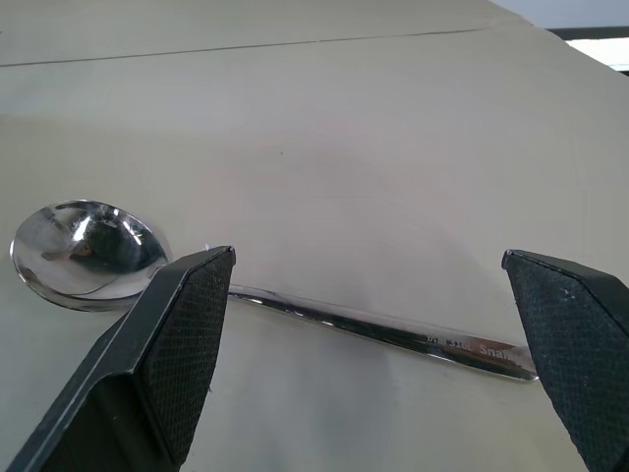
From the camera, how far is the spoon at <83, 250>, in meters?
Approximately 0.132m.
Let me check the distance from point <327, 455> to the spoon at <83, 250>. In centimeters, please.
Around 10.3cm, point to point.
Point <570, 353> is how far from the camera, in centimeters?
Its depth is about 7.5cm.
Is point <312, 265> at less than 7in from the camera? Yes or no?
Yes
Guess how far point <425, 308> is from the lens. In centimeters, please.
Depth: 13.4cm.
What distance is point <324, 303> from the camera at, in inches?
Looks like 5.3in.
